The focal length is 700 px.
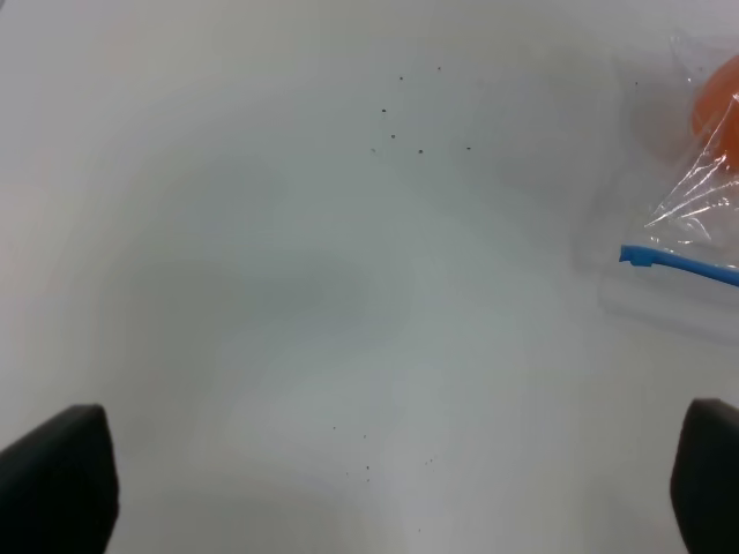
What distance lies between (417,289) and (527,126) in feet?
0.50

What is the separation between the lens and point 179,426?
1.225 ft

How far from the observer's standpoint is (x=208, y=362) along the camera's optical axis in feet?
1.29

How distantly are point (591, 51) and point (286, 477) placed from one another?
0.38 metres

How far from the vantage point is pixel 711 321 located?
1.348 feet

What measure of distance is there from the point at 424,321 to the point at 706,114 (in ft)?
0.84

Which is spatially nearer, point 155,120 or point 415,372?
point 415,372

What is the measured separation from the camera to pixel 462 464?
36.5 centimetres

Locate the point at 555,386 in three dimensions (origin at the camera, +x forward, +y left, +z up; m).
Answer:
(0.388, -0.100, -0.058)

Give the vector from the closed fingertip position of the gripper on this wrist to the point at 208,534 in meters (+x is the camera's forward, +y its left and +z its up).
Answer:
(0.222, 0.085, -0.094)

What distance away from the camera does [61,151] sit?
468mm

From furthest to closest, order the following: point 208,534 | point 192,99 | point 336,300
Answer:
point 192,99, point 336,300, point 208,534

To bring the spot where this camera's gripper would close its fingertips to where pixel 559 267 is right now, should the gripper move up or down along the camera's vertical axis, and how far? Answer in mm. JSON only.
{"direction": "up", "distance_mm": 39}

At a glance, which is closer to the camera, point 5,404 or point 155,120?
point 5,404

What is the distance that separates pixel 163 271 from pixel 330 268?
0.329 ft

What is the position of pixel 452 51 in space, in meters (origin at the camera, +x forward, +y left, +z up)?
(0.523, -0.057, 0.171)

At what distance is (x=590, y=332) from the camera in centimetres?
40.6

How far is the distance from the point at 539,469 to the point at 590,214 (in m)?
0.17

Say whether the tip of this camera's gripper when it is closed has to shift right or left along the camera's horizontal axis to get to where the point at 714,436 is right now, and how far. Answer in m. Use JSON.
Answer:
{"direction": "right", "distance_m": 0.049}

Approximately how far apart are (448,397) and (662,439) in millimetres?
114

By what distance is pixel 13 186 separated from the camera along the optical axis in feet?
1.49

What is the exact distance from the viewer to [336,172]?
463 millimetres

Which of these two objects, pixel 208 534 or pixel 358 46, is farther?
pixel 358 46

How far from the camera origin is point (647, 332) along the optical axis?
0.41m

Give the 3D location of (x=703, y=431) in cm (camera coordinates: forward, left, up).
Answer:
(11.3, -5.3, -2.4)

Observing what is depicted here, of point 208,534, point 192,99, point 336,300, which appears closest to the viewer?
point 208,534

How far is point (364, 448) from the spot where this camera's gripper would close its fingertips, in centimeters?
25.2
